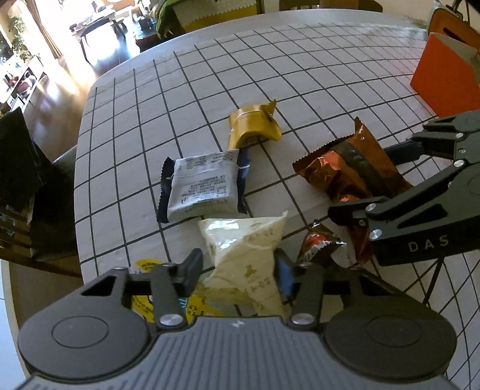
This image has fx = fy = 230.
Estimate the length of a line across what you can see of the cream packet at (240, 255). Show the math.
Actual size ≈ 5.5 cm
Endpoints: (240, 304), (241, 218)
Apparent size = √((241 - 240)² + (304 - 218)²) = 86 px
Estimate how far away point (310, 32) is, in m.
0.327
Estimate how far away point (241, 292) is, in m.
0.121
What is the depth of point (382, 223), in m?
0.100
